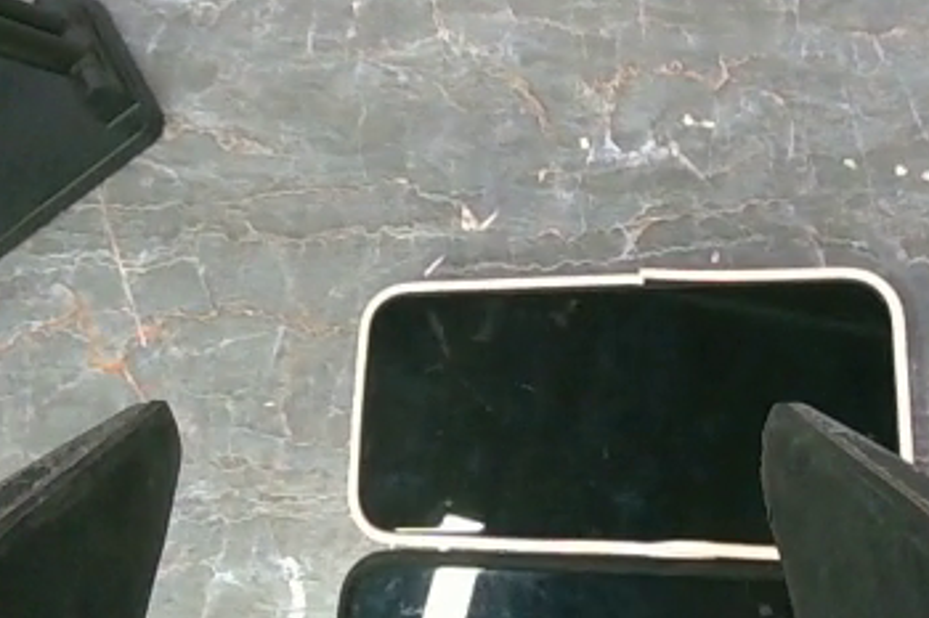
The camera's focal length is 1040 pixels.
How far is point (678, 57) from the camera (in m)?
0.312
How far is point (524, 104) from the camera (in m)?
0.323
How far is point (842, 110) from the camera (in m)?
0.294
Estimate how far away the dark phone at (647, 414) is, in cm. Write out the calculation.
True size ≈ 14.6 cm
Edges: (360, 419), (899, 410)
Size in the image = √((899 − 360)² + (419 − 410)²) = 539 px
Depth = focal length × true size / size in the image = 1040 × 14.6 / 539 = 28.2 cm
